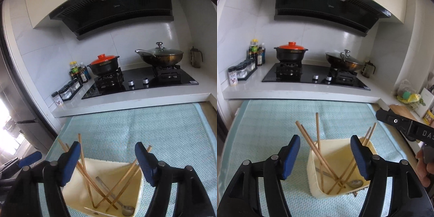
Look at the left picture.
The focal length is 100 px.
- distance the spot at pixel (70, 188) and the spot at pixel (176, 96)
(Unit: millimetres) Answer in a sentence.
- The actual distance between the spot at pixel (70, 188) and the spot at pixel (176, 96) is close to 534 millimeters.
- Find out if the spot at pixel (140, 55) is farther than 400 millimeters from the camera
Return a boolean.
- true
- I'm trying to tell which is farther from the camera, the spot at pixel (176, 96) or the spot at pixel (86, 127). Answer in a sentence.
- Between the spot at pixel (176, 96) and the spot at pixel (86, 127), the object deeper in the scene is the spot at pixel (86, 127).
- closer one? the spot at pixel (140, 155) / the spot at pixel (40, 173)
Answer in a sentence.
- Looking at the spot at pixel (140, 155) and the spot at pixel (40, 173), the camera sits closer to the spot at pixel (40, 173).
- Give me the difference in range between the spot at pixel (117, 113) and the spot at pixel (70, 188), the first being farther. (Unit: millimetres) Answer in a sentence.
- Relative to the camera, the spot at pixel (117, 113) is deeper than the spot at pixel (70, 188) by 339 millimeters.
